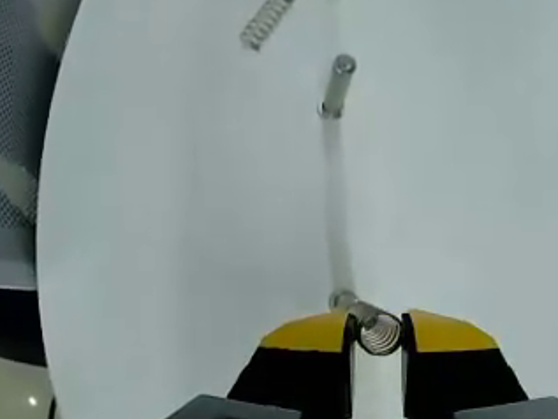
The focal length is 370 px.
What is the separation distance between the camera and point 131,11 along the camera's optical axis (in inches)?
9.38

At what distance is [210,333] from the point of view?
207 millimetres

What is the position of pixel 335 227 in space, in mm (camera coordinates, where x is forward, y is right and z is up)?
(214, 32, -11)

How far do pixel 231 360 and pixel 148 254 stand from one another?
76mm

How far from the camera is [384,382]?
200 millimetres

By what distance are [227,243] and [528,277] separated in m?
0.19

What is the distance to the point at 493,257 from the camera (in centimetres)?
20.9

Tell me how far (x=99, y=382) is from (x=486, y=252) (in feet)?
0.86

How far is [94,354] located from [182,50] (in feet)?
0.68

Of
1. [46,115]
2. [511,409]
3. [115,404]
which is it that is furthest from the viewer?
[46,115]

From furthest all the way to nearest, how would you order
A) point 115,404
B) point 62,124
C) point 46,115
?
point 46,115
point 62,124
point 115,404

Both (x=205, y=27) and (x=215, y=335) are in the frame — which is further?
(x=205, y=27)

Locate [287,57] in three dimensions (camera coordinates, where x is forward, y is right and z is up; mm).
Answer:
(230, 3, 98)

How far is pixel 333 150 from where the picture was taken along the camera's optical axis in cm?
22.0

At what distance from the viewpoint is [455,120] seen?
0.728 feet

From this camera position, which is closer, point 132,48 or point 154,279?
point 154,279

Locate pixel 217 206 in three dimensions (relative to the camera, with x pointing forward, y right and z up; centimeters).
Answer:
(21.7, -3.6, 0.1)

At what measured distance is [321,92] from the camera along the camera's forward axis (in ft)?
0.74

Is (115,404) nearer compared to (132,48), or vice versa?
(115,404)

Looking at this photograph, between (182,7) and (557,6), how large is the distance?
0.33 meters

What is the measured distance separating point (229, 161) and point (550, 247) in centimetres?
22.1

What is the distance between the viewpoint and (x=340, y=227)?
21.4 cm

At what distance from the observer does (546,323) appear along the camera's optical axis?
0.20 meters
